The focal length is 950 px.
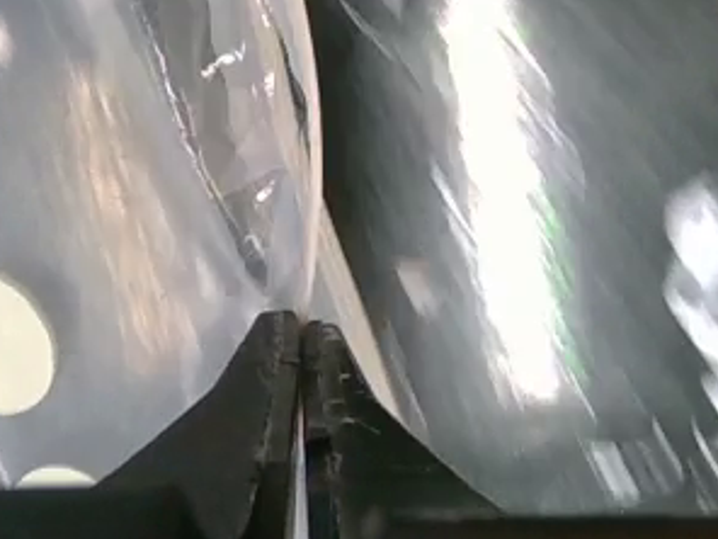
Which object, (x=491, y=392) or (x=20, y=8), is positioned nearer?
(x=20, y=8)

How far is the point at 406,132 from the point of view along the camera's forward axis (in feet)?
0.577

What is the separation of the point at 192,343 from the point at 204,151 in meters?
0.039

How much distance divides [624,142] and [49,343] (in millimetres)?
118

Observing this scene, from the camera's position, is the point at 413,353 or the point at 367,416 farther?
the point at 413,353

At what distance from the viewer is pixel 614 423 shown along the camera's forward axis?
19.6cm

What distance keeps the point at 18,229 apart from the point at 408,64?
0.080 m

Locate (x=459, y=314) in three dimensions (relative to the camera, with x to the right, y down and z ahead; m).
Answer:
(0.020, 0.009, 0.187)

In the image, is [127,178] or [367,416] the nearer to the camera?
[367,416]

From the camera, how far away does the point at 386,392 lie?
192mm

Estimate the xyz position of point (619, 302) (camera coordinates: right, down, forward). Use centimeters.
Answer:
(5.1, 0.6, 18.8)

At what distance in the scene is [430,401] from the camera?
193mm

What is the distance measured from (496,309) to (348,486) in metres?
0.107

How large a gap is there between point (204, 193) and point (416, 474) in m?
0.098

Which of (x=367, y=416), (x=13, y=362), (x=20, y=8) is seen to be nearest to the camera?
(x=367, y=416)

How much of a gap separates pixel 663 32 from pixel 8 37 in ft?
0.391

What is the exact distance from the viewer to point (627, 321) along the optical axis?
0.189 metres

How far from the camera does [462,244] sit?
0.183 meters

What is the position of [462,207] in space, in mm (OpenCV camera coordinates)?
(19, -12, 181)

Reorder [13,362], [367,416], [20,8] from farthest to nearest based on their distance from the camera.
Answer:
[13,362] > [20,8] > [367,416]

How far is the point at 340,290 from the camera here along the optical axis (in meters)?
0.185

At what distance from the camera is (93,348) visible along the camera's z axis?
18.6 centimetres

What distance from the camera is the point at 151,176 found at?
175 millimetres
